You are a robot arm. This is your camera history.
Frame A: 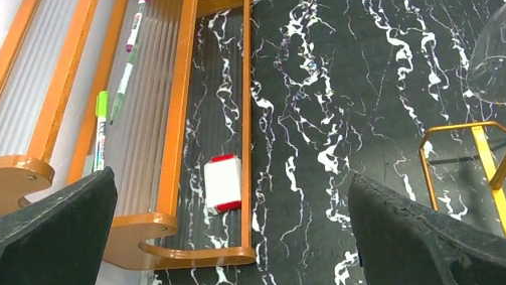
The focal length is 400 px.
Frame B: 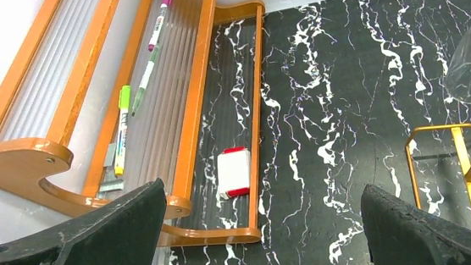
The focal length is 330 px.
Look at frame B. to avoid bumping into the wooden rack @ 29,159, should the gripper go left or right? right
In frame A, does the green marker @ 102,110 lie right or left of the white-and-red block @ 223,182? left
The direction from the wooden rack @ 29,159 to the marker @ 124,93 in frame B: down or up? up
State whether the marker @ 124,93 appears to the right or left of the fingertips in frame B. left
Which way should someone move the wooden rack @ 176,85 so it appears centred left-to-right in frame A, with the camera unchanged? right
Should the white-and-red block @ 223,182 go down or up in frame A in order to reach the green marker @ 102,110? up
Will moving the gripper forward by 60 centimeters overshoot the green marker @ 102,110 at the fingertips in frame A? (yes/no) yes
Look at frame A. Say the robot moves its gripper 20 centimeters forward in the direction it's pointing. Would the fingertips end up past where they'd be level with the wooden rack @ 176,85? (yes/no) no
